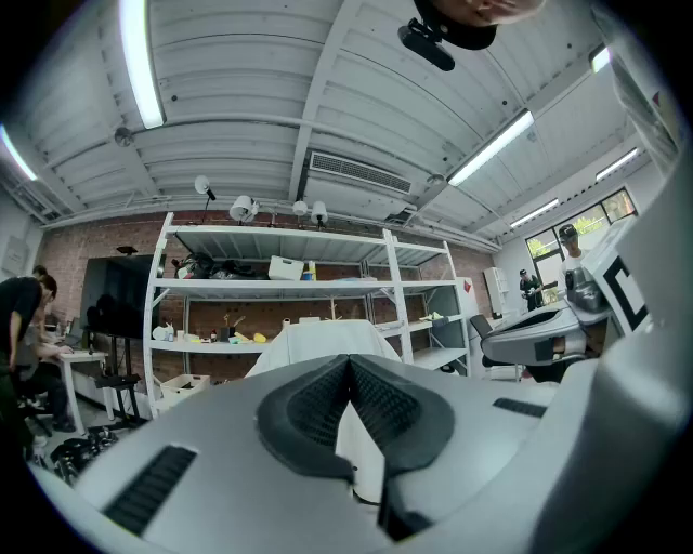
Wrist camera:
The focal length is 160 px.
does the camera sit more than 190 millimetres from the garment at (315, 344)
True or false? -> True.
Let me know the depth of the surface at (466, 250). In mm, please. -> Around 3397 millimetres.
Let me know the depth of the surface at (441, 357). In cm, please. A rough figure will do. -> Around 154 centimetres.
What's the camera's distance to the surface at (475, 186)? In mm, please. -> Around 1997 millimetres.
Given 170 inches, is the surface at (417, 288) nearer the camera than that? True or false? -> True.
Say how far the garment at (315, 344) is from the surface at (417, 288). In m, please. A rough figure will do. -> Around 1.64 metres.
